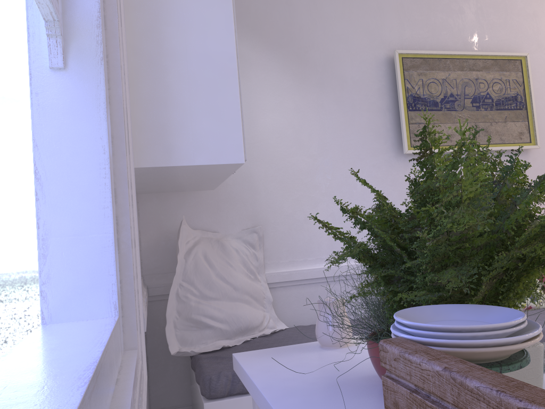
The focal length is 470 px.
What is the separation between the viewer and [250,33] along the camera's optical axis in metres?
2.68

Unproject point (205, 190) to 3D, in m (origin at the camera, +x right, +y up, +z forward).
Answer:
(-0.36, 0.07, 2.54)

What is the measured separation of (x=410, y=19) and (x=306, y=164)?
1171 millimetres

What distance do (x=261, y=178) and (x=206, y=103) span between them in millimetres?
1037

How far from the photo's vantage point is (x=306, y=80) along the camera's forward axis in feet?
9.00

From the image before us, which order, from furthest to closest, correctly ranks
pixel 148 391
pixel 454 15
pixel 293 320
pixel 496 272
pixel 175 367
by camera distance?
pixel 454 15 > pixel 293 320 > pixel 175 367 > pixel 148 391 > pixel 496 272

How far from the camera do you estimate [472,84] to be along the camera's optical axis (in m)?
2.95

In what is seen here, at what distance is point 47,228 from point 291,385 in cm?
71

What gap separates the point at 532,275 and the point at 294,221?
202 centimetres

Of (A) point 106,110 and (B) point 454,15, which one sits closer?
(A) point 106,110

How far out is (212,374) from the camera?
1.77 metres

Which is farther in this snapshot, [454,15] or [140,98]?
[454,15]

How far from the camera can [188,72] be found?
1616 millimetres

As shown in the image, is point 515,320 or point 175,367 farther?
point 175,367

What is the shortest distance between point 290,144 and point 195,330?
1152 mm

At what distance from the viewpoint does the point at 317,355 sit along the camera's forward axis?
138cm

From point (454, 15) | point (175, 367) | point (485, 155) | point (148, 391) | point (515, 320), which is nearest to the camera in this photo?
point (515, 320)

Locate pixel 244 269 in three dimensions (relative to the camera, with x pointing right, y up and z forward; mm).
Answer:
(-145, -337, 2457)

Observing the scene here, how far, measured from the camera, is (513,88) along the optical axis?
9.93 ft

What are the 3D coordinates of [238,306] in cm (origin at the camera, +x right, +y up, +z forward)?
(-17, -50, 230)

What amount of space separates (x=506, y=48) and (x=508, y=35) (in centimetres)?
9

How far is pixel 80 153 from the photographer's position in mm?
1209

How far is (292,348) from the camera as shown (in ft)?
4.88
